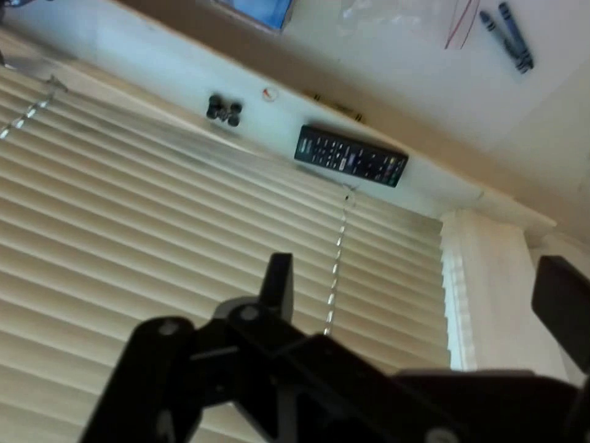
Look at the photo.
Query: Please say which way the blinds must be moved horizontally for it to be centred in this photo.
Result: Right.
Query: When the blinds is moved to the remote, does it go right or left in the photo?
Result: Right.
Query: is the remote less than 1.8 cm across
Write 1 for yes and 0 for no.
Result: 0
